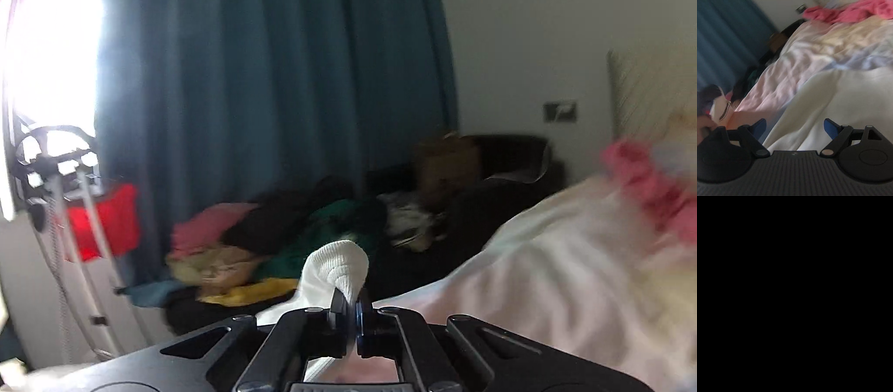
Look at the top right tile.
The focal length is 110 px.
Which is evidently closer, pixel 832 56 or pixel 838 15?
pixel 832 56

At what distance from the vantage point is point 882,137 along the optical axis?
0.062 metres

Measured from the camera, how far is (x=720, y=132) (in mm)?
72

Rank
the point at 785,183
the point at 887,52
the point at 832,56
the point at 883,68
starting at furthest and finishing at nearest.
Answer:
the point at 832,56 → the point at 887,52 → the point at 883,68 → the point at 785,183

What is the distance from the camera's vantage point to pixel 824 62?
13.34 inches

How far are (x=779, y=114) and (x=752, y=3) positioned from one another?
1853 mm

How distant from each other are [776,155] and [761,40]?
1683mm

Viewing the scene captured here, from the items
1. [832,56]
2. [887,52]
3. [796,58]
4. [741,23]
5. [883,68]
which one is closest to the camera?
[883,68]

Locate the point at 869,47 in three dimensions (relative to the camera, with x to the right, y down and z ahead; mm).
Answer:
(225, -149, 257)

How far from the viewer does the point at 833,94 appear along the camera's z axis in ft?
0.691

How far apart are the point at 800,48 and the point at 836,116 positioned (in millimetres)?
416

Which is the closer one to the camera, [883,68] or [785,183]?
[785,183]

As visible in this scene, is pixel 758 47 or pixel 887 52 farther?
pixel 758 47

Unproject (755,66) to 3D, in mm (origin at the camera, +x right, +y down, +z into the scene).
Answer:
(-465, -364, 1214)

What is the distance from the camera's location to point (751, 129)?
95mm

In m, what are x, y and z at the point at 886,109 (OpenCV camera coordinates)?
(0.133, 0.018, 0.123)

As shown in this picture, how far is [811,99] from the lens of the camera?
8.75 inches

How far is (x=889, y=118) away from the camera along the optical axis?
0.369 ft

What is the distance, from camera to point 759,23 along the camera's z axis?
52.84 inches

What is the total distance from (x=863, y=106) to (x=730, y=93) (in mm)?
1343

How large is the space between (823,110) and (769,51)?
152.6 centimetres

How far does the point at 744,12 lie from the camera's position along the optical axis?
1160 millimetres

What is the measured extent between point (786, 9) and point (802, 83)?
141.1 centimetres
